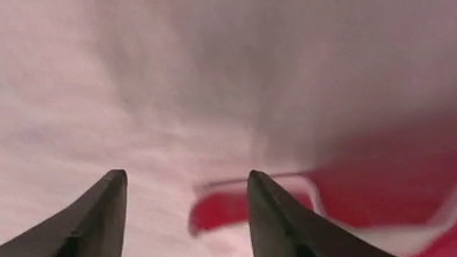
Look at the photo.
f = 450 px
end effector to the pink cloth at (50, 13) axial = 4cm.
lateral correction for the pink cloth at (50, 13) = Left.
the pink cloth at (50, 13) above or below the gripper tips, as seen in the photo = Above.
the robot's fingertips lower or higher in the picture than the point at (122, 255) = Higher.
